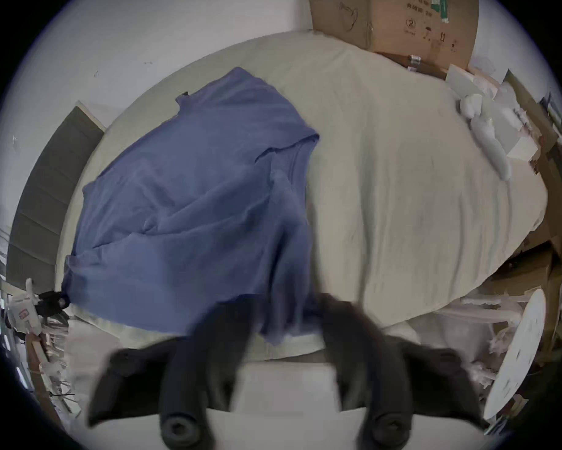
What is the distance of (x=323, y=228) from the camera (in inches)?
5.86

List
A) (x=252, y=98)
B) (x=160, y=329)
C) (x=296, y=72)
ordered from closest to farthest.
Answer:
(x=160, y=329) → (x=252, y=98) → (x=296, y=72)

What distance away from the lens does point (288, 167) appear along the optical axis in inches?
7.99

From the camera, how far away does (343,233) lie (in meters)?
0.14

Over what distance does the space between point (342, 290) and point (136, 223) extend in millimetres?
313

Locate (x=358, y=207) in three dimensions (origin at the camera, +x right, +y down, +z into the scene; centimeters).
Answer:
(7.1, -1.6, 14.9)

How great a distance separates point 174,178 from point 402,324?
353 millimetres

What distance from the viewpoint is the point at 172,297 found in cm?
17.6

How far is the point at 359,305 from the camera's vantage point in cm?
12.3

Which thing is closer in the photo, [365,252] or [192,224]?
[365,252]

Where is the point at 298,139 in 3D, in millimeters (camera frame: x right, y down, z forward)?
(22, -109, 204)

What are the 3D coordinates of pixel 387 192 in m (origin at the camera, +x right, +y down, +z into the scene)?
(0.104, -0.032, 0.148)

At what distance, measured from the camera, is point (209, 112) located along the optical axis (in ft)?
0.83

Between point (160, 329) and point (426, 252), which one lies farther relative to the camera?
point (160, 329)

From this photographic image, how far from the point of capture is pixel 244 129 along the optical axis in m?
0.25

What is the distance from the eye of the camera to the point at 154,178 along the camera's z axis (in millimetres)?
256

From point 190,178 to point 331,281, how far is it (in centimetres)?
23.8

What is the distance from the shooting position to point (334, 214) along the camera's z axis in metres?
0.15

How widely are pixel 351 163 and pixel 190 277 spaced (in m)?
0.22

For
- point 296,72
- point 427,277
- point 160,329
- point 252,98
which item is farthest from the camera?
point 296,72

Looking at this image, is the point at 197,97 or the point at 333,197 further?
the point at 197,97

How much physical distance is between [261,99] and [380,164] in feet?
0.67

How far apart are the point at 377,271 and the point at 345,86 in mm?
292
